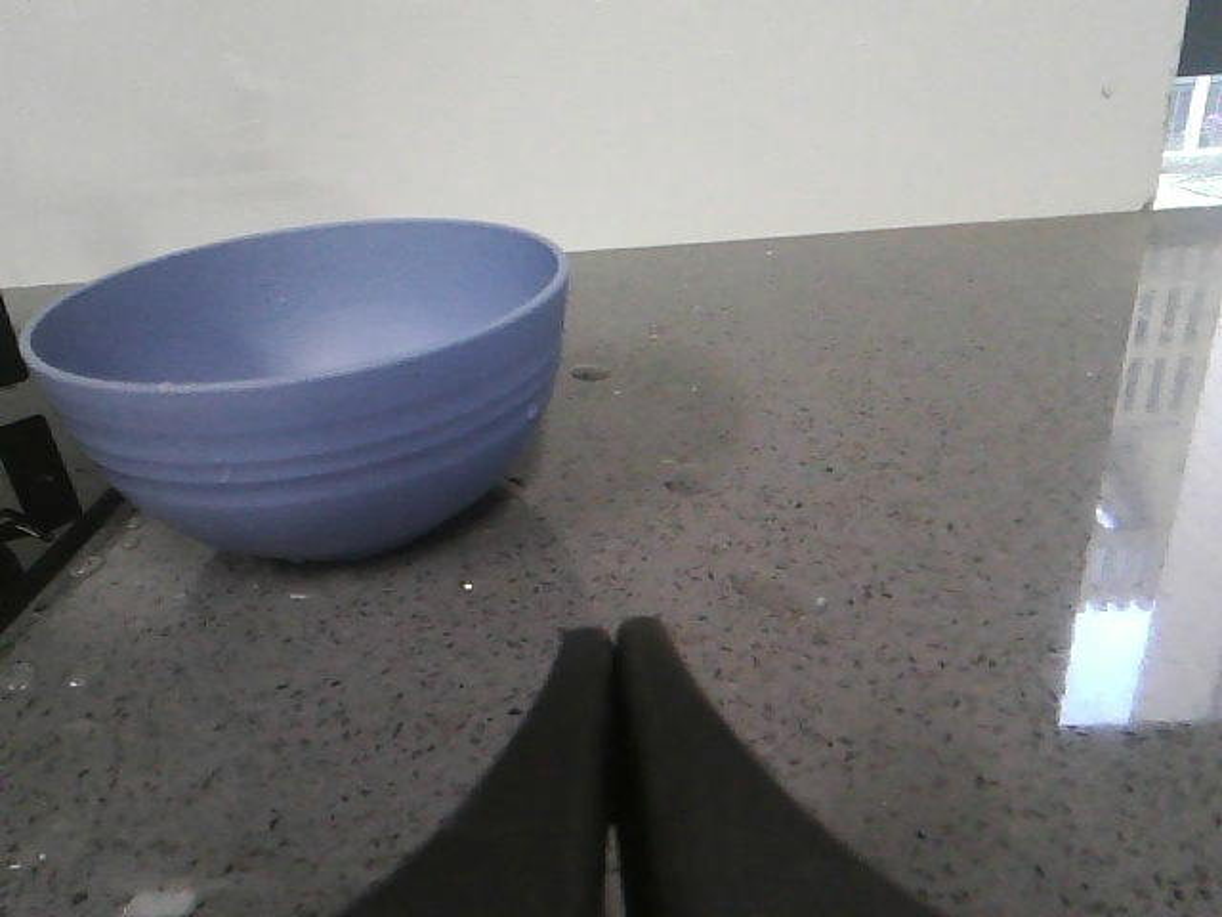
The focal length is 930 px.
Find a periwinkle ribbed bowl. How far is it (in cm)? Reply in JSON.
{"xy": [308, 383], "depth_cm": 20.4}
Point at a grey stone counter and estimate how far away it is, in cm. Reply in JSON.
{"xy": [858, 478], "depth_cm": 29.5}
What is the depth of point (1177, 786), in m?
0.183
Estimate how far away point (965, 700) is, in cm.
20.7
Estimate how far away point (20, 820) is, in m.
0.194
